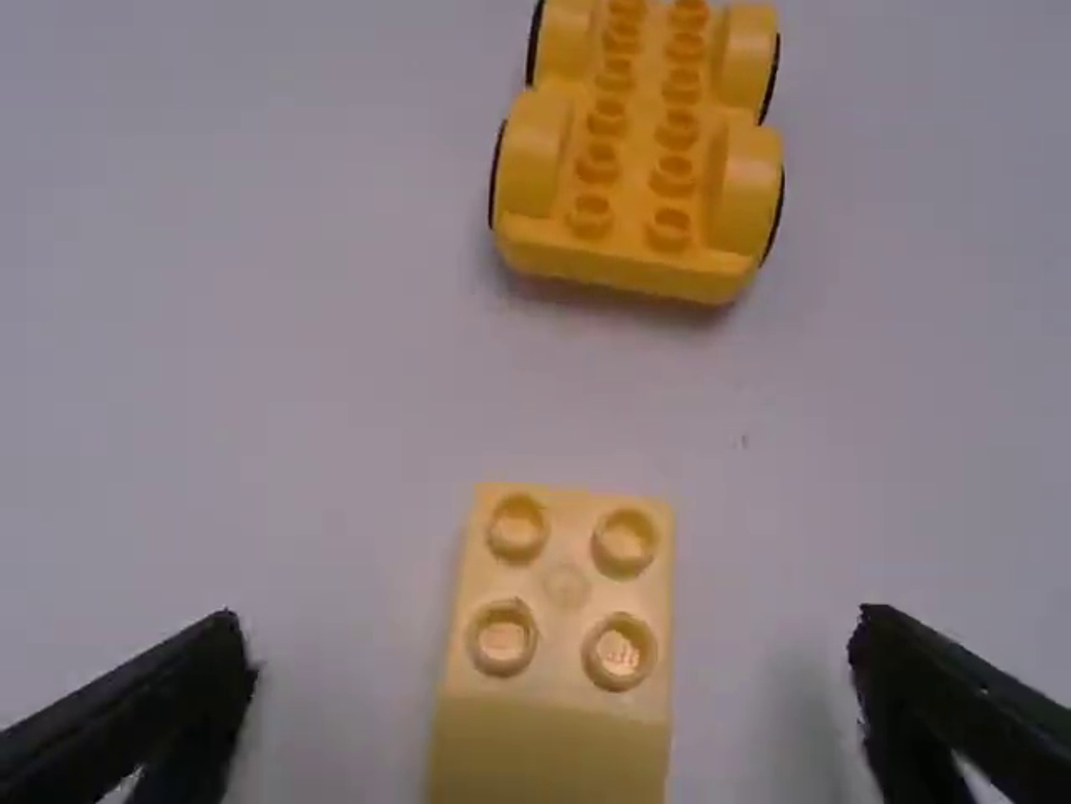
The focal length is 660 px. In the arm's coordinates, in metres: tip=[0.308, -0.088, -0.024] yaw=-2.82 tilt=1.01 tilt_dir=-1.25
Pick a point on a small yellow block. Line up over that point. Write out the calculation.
Small yellow block: at (561, 664)
Spot straight below the gripper: (553, 645)
Gap right in the image ≈ 0.001 m
Gap up in the image ≈ -0.003 m
Image right, in the arm's axes = (cos(yaw), sin(yaw)) = (cos(-2.82), sin(-2.82)) = (-0.949, -0.316)
Image up, in the arm's axes = (-sin(yaw), cos(yaw)) = (0.316, -0.949)
Move = gap right · image right + gap up · image up = 0.001 · (-0.949, -0.316) + (-0.003) · (0.316, -0.949) = (-0.002, 0.003) m
Goal = tip + move = (0.308, -0.088) + (-0.002, 0.003) = (0.306, -0.085) m
Distance to move = √((-0.002)² + 0.003²) = 0.004 m
Already lined up (within 0.02 m)? 0.004 < 0.02, so yes
